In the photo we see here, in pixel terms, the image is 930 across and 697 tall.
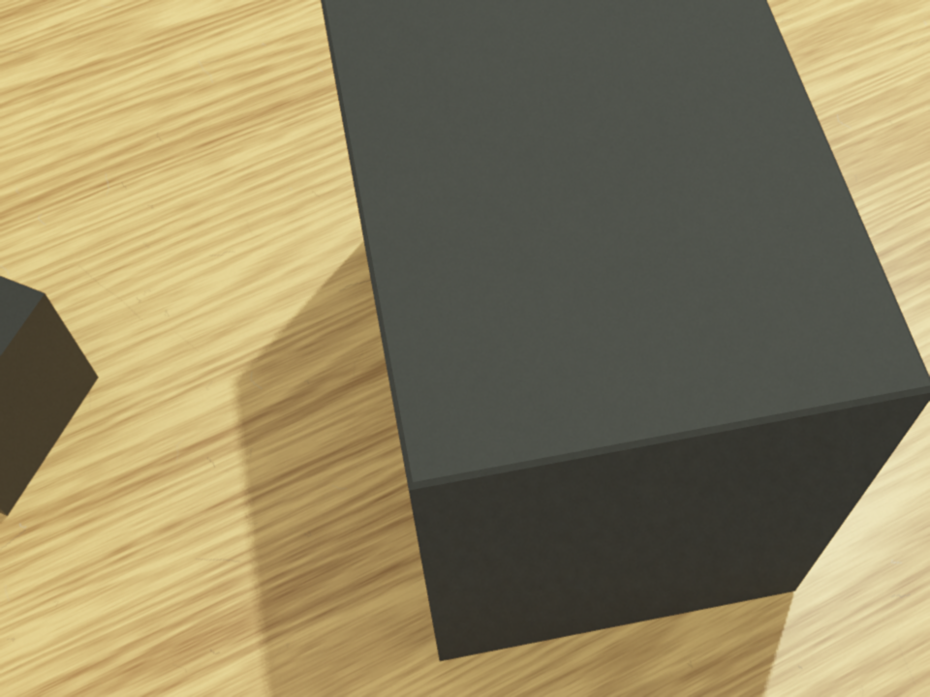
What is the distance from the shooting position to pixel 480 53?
210mm

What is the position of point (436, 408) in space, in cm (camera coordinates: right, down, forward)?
(-0.4, 0.9, 17.6)

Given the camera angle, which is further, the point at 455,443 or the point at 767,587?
the point at 767,587

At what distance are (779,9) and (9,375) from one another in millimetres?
234

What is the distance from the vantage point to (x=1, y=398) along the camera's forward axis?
0.26 metres

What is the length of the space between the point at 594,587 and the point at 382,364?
88 millimetres

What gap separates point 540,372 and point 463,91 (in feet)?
0.18

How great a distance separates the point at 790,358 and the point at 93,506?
0.558ft

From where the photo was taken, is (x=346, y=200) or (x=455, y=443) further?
(x=346, y=200)

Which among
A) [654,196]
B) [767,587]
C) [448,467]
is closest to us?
[448,467]

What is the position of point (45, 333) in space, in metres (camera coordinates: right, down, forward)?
(-0.093, -0.003, 0.263)

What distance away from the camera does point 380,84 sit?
0.679ft

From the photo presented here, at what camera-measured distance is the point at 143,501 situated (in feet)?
0.91

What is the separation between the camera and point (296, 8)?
0.35 m

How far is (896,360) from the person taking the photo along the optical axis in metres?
0.18

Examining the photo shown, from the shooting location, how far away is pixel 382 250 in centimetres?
19.0

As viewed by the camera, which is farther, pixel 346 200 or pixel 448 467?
pixel 346 200

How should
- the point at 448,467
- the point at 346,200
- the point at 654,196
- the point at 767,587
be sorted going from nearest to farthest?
the point at 448,467, the point at 654,196, the point at 767,587, the point at 346,200

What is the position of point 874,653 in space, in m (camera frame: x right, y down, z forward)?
(0.088, 0.065, 0.255)

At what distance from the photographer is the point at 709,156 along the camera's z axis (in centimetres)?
19.8

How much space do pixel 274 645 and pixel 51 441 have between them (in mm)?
74

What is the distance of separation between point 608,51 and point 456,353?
0.07 m

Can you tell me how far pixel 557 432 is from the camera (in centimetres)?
17.4
